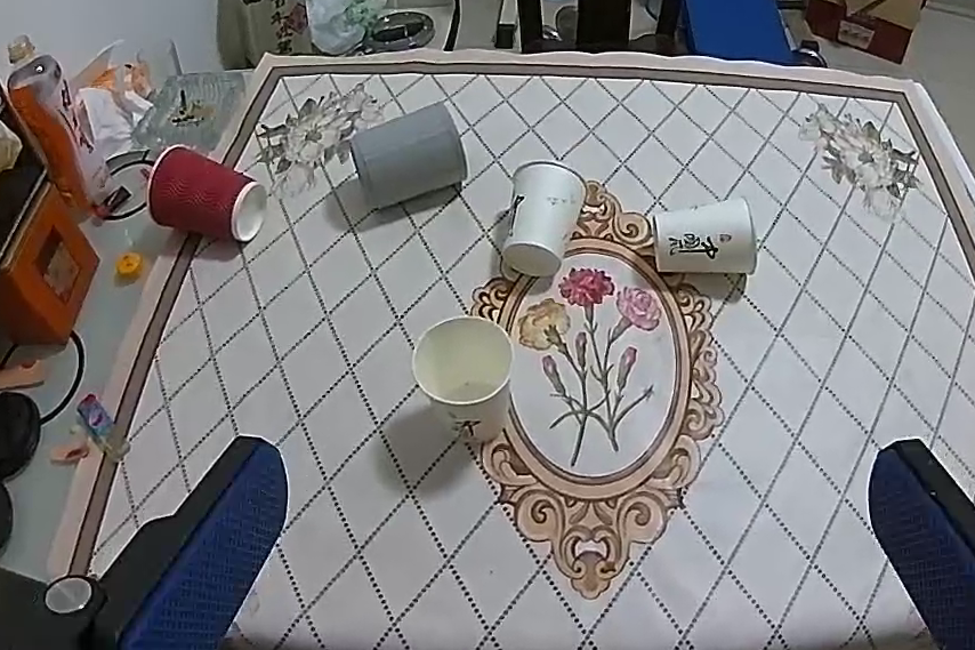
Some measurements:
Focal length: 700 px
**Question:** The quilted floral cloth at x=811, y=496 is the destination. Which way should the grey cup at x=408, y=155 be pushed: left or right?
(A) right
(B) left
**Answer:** A

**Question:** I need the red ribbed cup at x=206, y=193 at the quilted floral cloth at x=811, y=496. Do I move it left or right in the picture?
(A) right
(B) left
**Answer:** A

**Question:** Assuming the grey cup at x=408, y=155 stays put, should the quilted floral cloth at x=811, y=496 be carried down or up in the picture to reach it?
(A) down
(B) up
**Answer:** B

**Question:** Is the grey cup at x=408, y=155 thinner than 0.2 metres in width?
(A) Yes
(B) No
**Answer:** A

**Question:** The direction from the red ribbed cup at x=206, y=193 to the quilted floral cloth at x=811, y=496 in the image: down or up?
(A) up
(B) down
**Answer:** B

